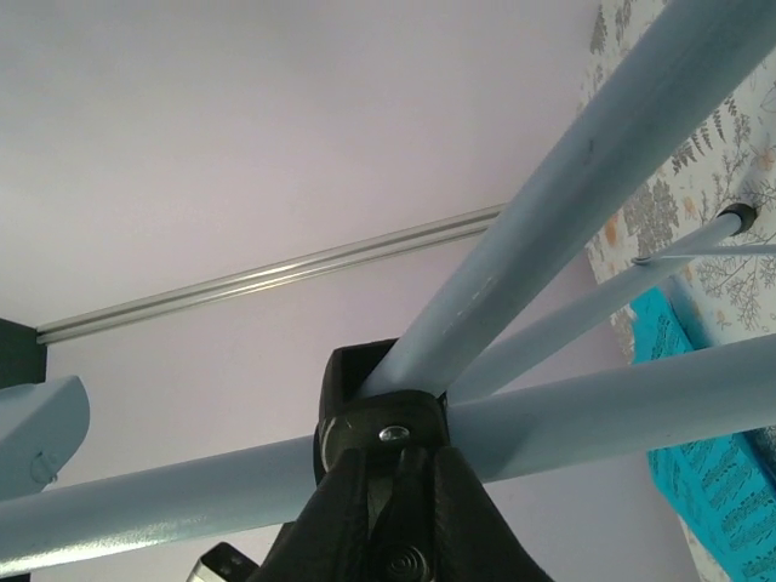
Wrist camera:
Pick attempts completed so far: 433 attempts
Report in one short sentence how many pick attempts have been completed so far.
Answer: So far, 433 pick attempts have been completed.
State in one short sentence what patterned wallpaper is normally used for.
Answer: It is used to cover and decorate walls.
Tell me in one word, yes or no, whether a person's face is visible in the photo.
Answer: No
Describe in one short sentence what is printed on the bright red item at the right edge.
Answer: The item at the right edge is bright blue, not red, and it has dark markings printed on it.
